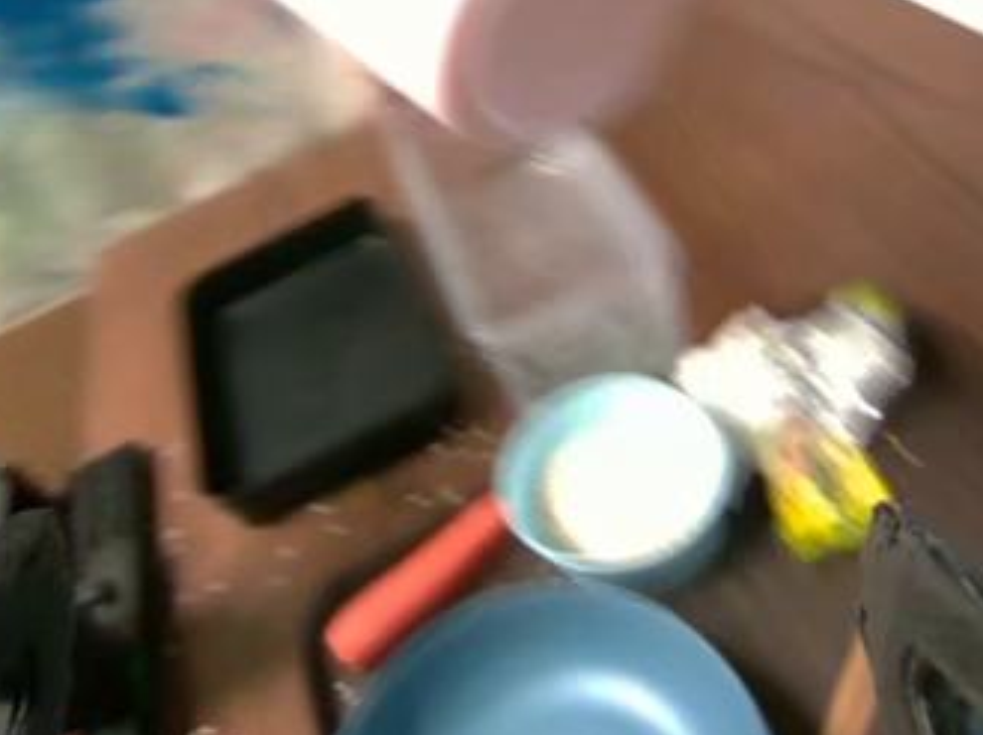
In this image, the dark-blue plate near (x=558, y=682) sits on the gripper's right.
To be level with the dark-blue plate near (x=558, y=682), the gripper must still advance 26.3 cm.
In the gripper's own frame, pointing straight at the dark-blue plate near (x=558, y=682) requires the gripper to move down.
